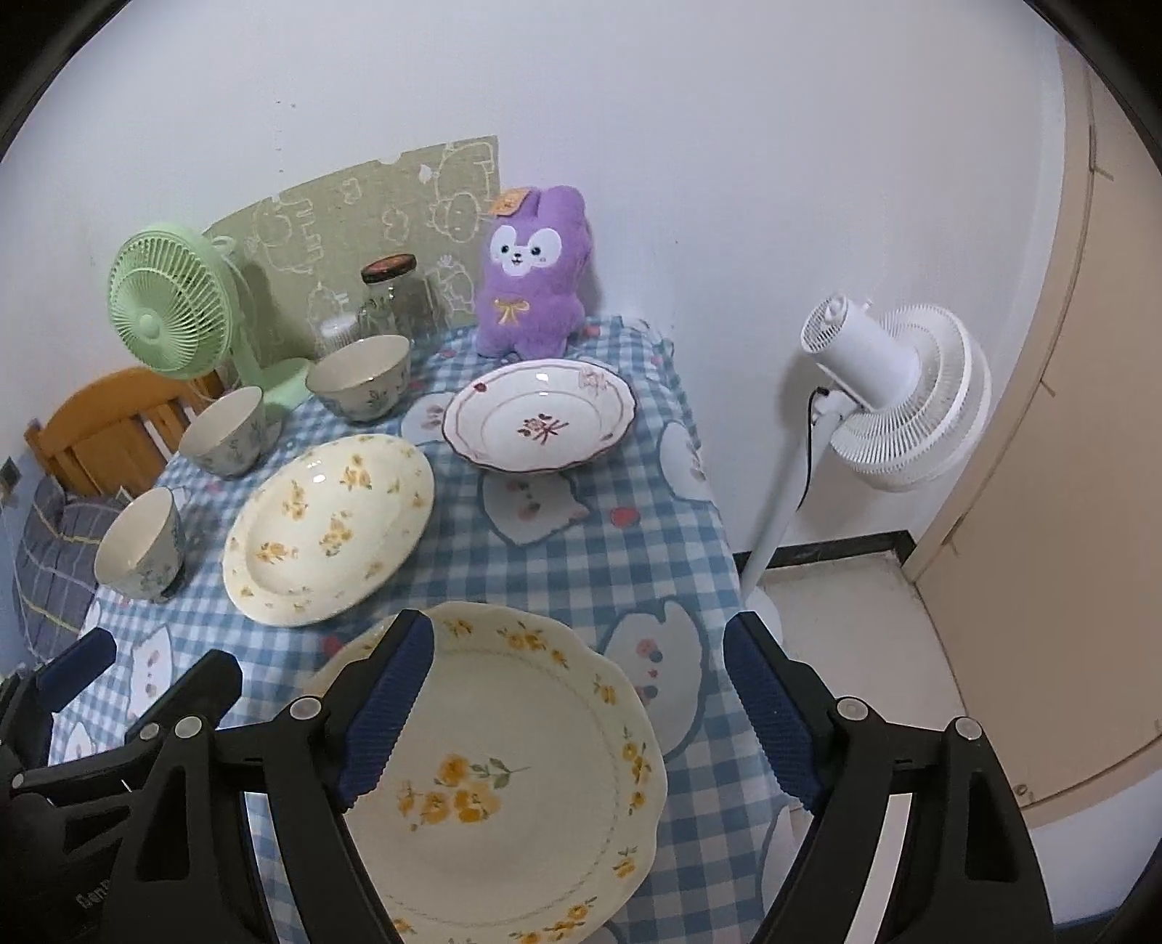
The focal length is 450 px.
Operator: Find the true width of the pink-rimmed plate @ (526, 417). A rough figure will do.
Robot: Probably around 174 millimeters.
Operator: Estimate depth: the wide beige bowl @ (377, 359). A rough figure will do.
Robot: It's about 468 millimeters away.
